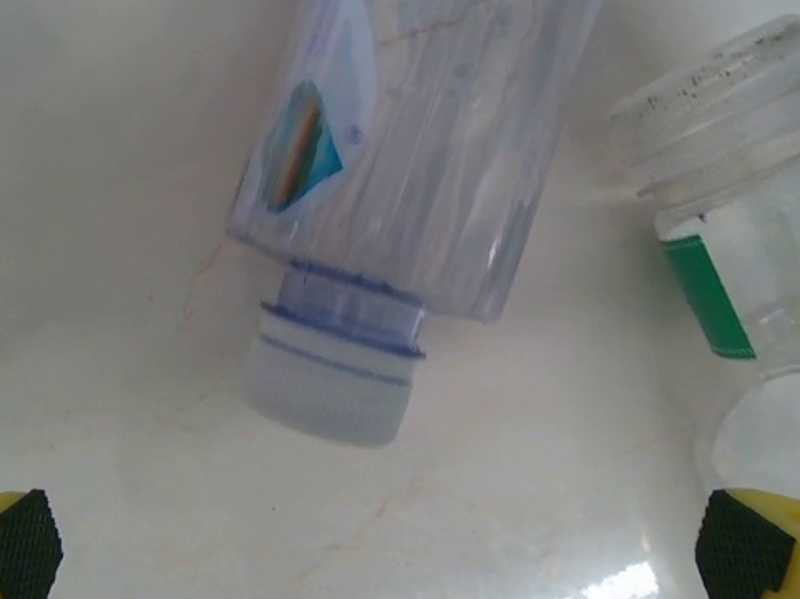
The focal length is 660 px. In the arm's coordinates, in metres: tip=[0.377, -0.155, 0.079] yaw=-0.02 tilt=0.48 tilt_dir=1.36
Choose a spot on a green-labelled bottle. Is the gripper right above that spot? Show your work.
Green-labelled bottle: at (767, 241)
Going straight down, the gripper lands at: (348, 436)
Gap right in the picture ≈ 0.075 m
Gap up in the picture ≈ 0.043 m
Picture right, in the arm's axes = (cos(yaw), sin(yaw)) = (cos(-0.02), sin(-0.02)) = (1.000, -0.020)
Picture up, in the arm's axes = (-sin(yaw), cos(yaw)) = (0.020, 1.000)
Move = gap right × picture right + gap up × picture up = 0.075 × (1.000, -0.020) + 0.043 × (0.020, 1.000) = (0.076, 0.041) m
New position = tip + move = (0.377, -0.155) + (0.076, 0.041) = (0.453, -0.114) m
Length of the move = √(0.076² + 0.041²) = 0.086 m
Lined up (within 0.02 m)? 0.086 ≥ 0.02, so no
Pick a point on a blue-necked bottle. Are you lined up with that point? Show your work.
Blue-necked bottle: at (404, 166)
Going straight down, the gripper lands at: (348, 436)
Gap right in the picture ≈ 0.014 m
Gap up in the picture ≈ 0.063 m
Picture right, in the arm's axes = (cos(yaw), sin(yaw)) = (cos(-0.02), sin(-0.02)) = (1.000, -0.020)
Picture up, in the arm's axes = (-sin(yaw), cos(yaw)) = (0.020, 1.000)
Move = gap right × picture right + gap up × picture up = 0.014 × (1.000, -0.020) + 0.063 × (0.020, 1.000) = (0.015, 0.063) m
New position = tip + move = (0.377, -0.155) + (0.015, 0.063) = (0.392, -0.092) m
Length of the move = √(0.015² + 0.063²) = 0.065 m
Lined up (within 0.02 m)? 0.065 ≥ 0.02, so no
